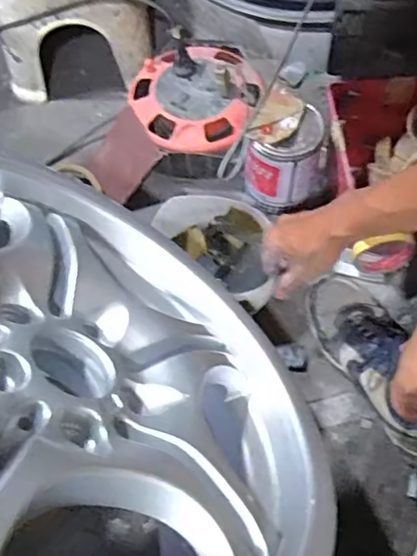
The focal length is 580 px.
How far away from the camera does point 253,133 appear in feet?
2.484

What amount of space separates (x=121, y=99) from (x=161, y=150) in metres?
0.177

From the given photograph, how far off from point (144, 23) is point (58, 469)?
709mm

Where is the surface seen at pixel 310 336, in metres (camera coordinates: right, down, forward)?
(0.134, 0.077, 0.758)

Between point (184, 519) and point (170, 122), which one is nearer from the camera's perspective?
point (184, 519)

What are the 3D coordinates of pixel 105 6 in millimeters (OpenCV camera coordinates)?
(-142, -377, 824)

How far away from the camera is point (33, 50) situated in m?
0.873

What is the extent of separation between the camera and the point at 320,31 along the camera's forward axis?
1019mm

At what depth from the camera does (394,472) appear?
0.674 m

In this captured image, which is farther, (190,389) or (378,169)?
(378,169)

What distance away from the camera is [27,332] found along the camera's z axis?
17.61 inches

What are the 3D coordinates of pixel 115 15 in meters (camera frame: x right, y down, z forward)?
(-0.132, -0.372, 0.839)

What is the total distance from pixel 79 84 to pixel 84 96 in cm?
2.2

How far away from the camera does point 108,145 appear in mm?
871

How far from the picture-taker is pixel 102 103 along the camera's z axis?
944mm

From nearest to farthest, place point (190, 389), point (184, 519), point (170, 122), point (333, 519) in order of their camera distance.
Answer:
point (184, 519)
point (333, 519)
point (190, 389)
point (170, 122)

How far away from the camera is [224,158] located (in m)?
0.823

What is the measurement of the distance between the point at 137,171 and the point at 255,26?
0.392 m

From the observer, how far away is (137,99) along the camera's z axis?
0.853 m

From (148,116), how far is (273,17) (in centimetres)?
35.3

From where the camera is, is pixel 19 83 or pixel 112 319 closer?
pixel 112 319

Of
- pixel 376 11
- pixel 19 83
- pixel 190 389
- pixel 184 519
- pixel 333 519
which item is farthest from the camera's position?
pixel 19 83

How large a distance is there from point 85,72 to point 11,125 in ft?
0.482
